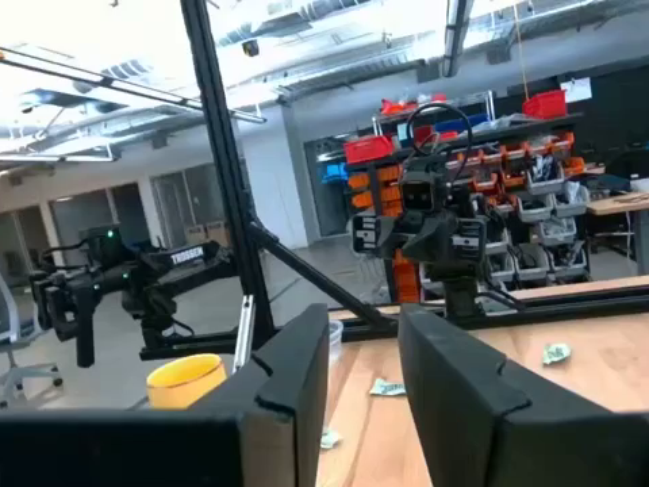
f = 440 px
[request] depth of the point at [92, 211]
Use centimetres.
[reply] It's 512.2 centimetres away.
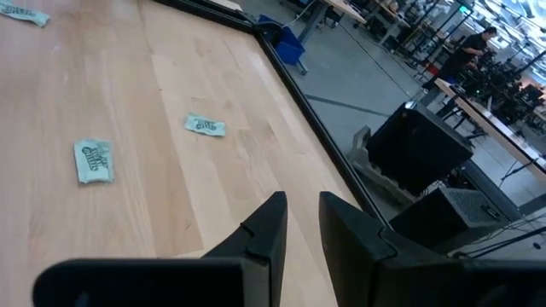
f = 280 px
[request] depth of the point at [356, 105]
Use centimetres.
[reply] It's 329.1 centimetres away.
